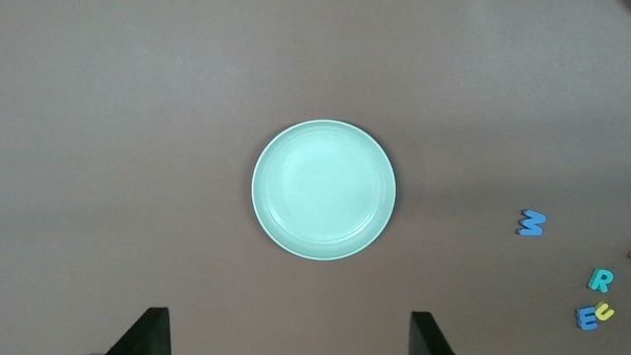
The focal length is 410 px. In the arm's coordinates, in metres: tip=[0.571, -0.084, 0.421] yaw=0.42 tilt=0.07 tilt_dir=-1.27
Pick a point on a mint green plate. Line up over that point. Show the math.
Mint green plate: at (323, 179)
Going straight down, the gripper lands at: (311, 175)
Offset right in the image ≈ 0.018 m
Offset up in the image ≈ -0.006 m
Image right, in the arm's axes = (cos(yaw), sin(yaw)) = (cos(0.42), sin(0.42)) = (0.913, 0.408)
Image up, in the arm's axes = (-sin(yaw), cos(yaw)) = (-0.408, 0.913)
Move = offset right × image right + offset up × image up = 0.018 × (0.913, 0.408) + (-0.006) × (-0.408, 0.913) = (0.019, 0.002) m
Goal = tip + move = (0.571, -0.084) + (0.019, 0.002) = (0.590, -0.082) m
Length of the move = √(0.019² + 0.002²) = 0.019 m
Already lined up (within 0.02 m)? 0.019 < 0.02, so yes
